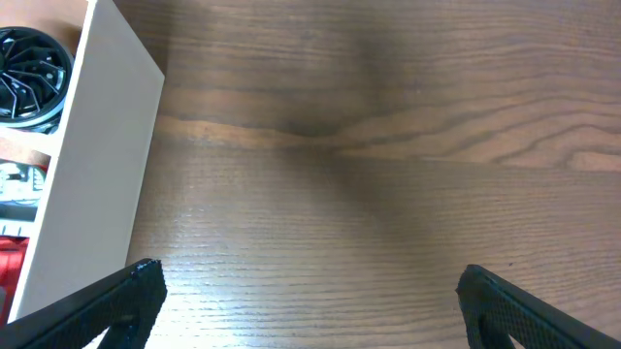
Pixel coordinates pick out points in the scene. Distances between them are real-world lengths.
The spot at (146, 200) lies at a distance from the spot at (106, 115) of about 3.3 in.
The spot at (329, 58) lies at a distance from the spot at (31, 104) of about 7.9 in.
The spot at (152, 309) lies at a distance from the spot at (241, 142) of about 6.6 in.
From where the picture was taken, the spot at (241, 142) is about 9.7 in away.
From where the picture was taken, the spot at (152, 309) is about 3.6 in away.
The camera sees the spot at (31, 104) at a depth of 6.1 in.
Of the spot at (106, 115) and the spot at (329, 58), the one with the larger depth is the spot at (329, 58).
